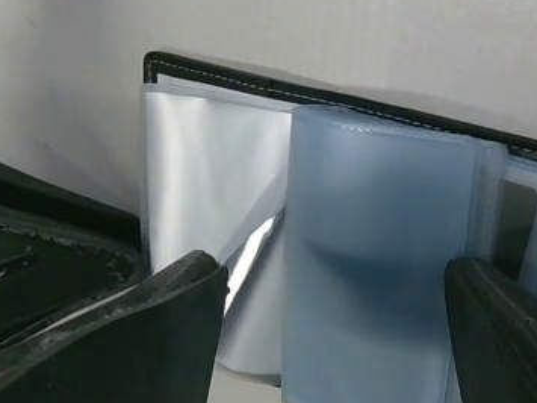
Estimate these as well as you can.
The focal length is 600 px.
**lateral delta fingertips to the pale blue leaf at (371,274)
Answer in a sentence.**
The side-to-side move that centers the gripper on the pale blue leaf at (371,274) is 1.0 centimetres right.

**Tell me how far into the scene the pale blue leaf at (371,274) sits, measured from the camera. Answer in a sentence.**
The depth at the pale blue leaf at (371,274) is 16.2 centimetres.

